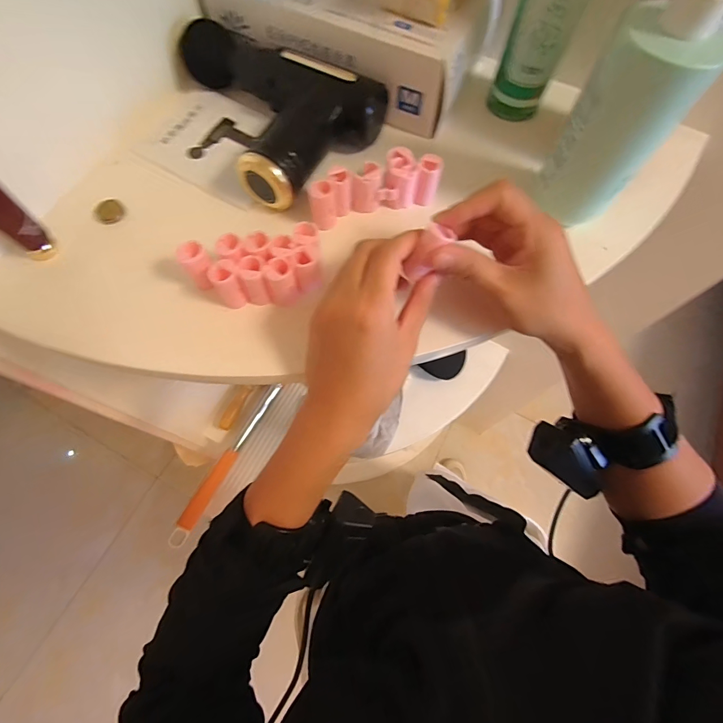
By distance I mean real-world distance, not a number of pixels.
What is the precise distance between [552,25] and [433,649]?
0.429m

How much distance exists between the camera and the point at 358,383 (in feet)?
0.739

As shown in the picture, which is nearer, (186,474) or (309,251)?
(309,251)

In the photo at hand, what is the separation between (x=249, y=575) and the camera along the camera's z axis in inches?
9.69

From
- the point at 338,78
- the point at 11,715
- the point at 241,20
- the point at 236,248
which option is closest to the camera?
the point at 236,248

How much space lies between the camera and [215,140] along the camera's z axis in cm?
34.2

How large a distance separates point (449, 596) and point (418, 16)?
42.9 cm

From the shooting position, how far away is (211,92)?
356 millimetres

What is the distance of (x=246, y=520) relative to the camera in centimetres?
24.7

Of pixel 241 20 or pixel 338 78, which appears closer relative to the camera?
pixel 338 78

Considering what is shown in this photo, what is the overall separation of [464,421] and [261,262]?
1.232 m

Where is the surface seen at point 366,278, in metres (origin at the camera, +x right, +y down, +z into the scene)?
(0.003, -0.047, 0.219)

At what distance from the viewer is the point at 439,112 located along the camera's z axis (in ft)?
1.070

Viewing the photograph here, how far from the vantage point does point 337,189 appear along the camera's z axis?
0.285 metres

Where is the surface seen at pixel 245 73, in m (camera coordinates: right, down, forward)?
(-0.098, -0.242, 0.322)

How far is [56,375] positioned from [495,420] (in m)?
1.242

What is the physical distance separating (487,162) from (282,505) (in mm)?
323

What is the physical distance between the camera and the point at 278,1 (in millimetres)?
310

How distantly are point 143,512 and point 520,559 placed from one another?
1.385 meters

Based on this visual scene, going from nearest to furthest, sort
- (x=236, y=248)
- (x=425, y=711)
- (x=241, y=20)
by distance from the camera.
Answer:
(x=425, y=711)
(x=236, y=248)
(x=241, y=20)

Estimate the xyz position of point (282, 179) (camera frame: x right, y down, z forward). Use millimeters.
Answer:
(-58, -134, 282)

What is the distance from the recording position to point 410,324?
0.240 meters

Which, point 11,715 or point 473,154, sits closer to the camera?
point 473,154
